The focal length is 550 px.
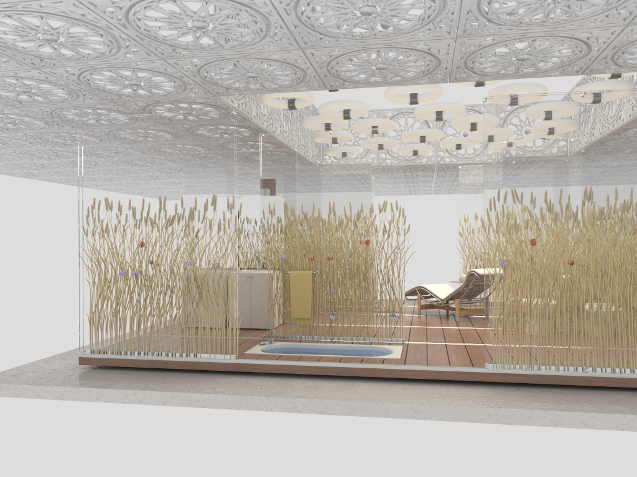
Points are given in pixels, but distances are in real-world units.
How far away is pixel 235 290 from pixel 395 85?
2672mm

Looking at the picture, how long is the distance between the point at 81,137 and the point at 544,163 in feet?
15.8

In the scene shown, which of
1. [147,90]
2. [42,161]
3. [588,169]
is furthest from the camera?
[42,161]

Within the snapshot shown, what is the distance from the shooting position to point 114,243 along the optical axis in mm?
5991

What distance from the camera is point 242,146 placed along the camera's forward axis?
906 centimetres

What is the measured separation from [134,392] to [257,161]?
4129 millimetres

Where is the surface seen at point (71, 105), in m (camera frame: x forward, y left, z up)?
(6.25, 2.80, 1.51)

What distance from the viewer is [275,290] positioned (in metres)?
6.94

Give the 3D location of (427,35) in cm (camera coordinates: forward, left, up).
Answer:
(420, -83, 155)

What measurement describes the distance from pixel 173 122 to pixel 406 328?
4.16m

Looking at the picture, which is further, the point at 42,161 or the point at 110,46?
the point at 42,161

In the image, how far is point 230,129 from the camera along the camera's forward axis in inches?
226

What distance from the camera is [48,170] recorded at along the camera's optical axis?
11880mm

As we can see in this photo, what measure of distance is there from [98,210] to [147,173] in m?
0.69

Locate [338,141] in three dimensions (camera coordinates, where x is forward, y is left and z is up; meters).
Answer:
(6.79, -0.24, 1.19)

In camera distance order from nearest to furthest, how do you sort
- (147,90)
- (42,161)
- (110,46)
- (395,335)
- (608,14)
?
(608,14) → (110,46) → (147,90) → (395,335) → (42,161)

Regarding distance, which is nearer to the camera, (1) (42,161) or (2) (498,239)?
(2) (498,239)

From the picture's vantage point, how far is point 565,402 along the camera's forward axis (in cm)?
473

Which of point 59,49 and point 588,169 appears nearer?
point 59,49

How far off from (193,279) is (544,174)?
3.64 meters

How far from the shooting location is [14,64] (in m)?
4.80

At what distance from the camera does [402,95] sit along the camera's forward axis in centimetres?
703

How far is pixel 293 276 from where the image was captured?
6805mm
